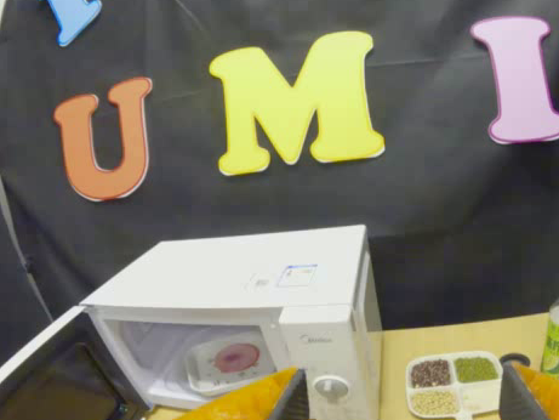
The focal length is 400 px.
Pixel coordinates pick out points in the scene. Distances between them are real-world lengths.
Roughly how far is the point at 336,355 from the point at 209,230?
0.574m

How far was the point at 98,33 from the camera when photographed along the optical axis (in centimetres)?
82.3

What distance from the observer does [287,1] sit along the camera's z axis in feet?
2.409

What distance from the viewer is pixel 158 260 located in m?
0.694

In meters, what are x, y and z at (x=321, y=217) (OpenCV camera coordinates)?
(0.091, 0.019, 0.833)

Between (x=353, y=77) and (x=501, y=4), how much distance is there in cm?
36.2

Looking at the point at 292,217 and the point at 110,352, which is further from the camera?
the point at 292,217

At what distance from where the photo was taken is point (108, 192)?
0.929 metres

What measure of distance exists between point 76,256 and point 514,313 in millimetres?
1200

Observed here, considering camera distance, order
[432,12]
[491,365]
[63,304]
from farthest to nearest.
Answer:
[63,304] → [432,12] → [491,365]

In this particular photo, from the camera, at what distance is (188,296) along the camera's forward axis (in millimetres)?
509

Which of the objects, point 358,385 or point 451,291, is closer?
point 358,385

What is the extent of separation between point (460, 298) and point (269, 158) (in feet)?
1.807

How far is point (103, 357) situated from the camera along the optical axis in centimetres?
52.3

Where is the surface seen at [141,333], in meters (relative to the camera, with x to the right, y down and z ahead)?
(-0.249, 0.227, 0.606)

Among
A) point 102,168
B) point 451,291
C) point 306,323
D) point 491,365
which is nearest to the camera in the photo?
point 306,323

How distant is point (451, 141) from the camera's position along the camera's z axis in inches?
27.61

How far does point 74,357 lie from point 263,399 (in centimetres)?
49.0

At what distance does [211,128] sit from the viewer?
84.4 cm

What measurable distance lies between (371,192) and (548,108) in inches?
16.54

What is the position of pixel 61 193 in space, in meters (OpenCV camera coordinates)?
(-0.640, -0.057, 0.985)

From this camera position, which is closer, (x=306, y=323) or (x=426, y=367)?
(x=306, y=323)

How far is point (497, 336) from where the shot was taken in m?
0.599
